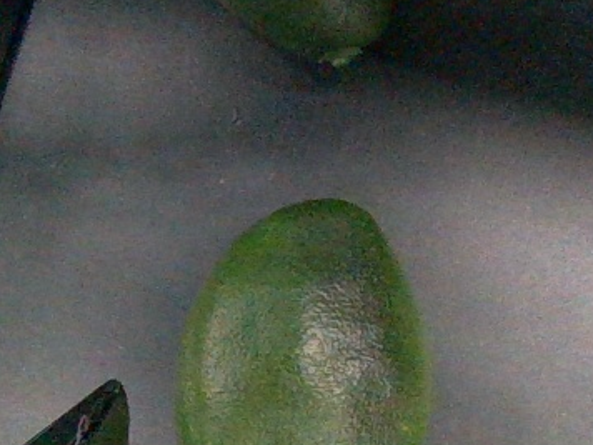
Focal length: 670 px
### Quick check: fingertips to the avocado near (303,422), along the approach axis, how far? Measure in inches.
0.7

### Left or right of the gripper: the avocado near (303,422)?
left

